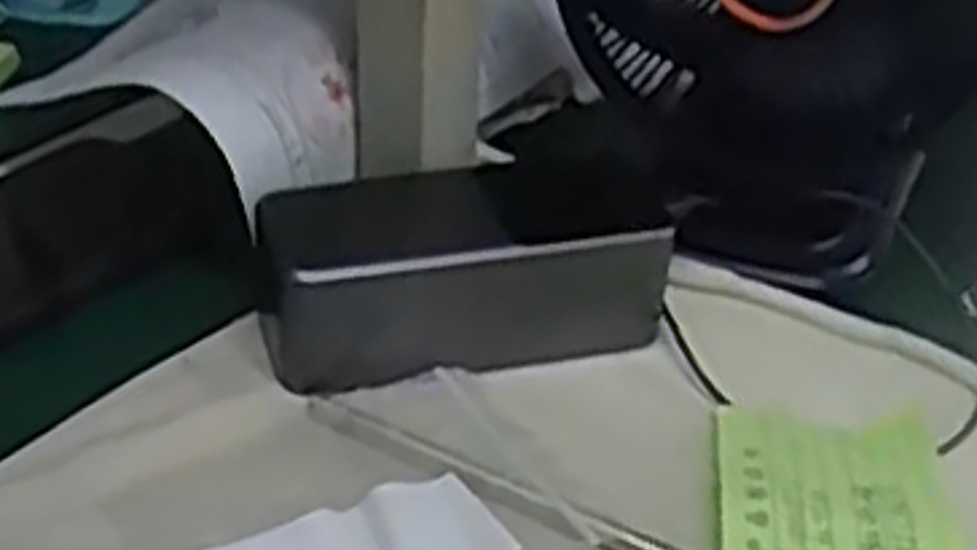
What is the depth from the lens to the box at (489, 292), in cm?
51.0
